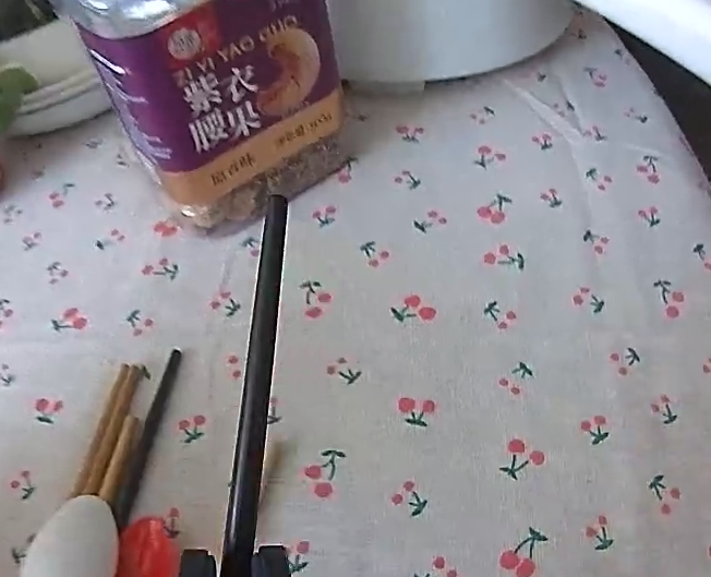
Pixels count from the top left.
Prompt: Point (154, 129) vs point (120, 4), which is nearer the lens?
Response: Between point (120, 4) and point (154, 129), the nearer to the camera turns out to be point (120, 4).

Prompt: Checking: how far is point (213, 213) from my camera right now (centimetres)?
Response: Along the camera's viewing axis, point (213, 213) is 28.7 cm out.

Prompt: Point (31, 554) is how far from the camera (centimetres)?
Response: From the lens, point (31, 554) is about 19.4 cm away.

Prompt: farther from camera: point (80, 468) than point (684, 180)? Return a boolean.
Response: False

